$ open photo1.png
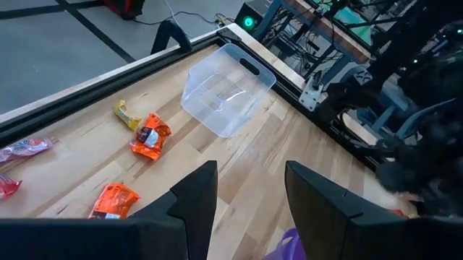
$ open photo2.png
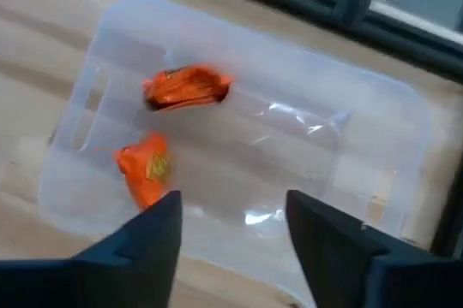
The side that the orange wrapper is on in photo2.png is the left.
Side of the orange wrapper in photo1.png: left.
